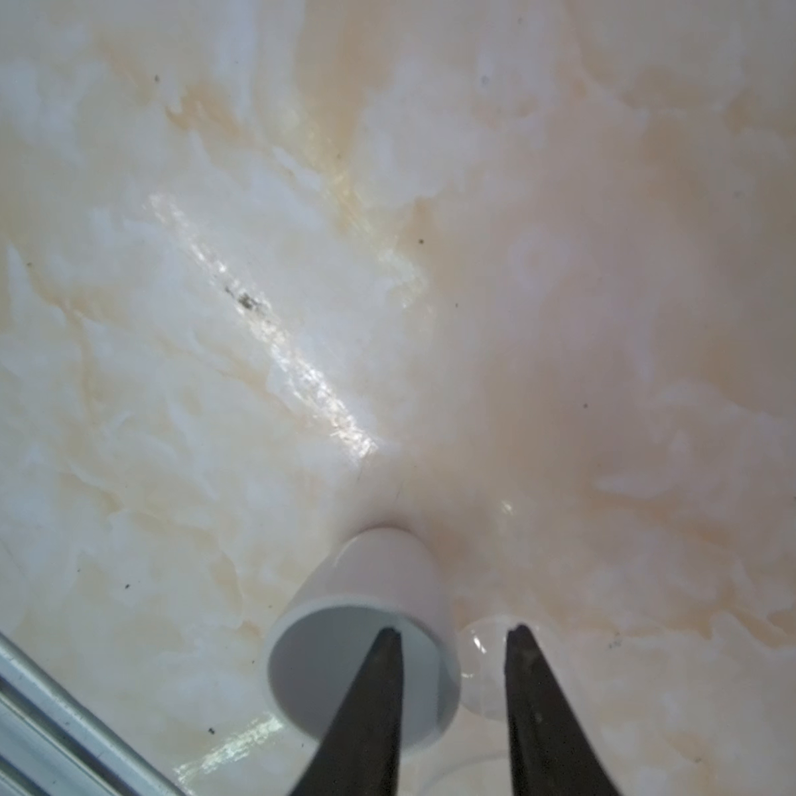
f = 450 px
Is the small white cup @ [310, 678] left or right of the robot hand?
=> left
